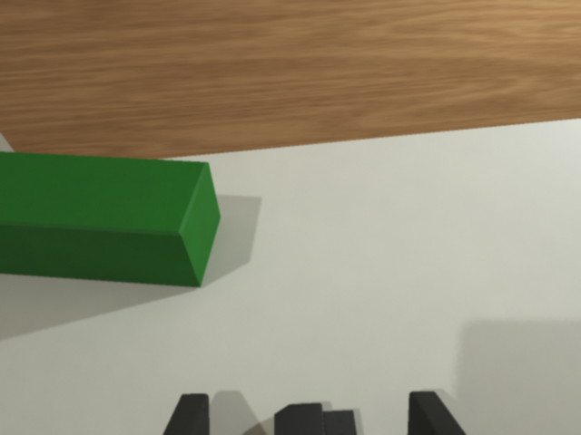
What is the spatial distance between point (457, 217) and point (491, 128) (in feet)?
0.361

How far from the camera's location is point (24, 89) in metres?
0.509

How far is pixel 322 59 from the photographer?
54.7cm

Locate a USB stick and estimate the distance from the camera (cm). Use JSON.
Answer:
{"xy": [313, 420], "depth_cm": 13.0}

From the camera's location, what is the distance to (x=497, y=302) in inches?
6.75

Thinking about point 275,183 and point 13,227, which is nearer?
point 13,227

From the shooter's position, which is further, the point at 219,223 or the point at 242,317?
the point at 219,223

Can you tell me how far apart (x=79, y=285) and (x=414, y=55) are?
0.580 metres

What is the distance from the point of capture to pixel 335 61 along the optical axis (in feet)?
1.811

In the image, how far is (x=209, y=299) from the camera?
0.566 ft

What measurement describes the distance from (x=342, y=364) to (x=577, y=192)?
19.5cm

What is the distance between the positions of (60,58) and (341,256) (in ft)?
1.706

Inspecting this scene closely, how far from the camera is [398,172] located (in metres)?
0.237

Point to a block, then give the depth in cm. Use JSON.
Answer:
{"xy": [106, 218], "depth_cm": 14.9}

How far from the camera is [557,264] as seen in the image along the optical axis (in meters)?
0.187

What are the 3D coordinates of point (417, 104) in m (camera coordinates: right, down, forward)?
(0.232, -0.207, 0.637)

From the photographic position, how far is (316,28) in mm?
511

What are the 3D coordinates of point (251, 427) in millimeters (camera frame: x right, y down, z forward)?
(-15, 82, 135)

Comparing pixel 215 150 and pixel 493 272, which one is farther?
pixel 215 150
